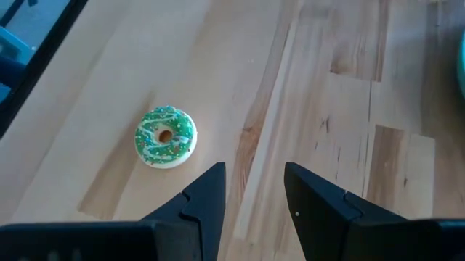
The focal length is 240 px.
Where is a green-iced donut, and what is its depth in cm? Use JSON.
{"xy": [165, 138], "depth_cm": 19.2}
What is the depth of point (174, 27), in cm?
23.8
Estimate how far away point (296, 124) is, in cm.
19.2
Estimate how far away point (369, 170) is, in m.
0.175
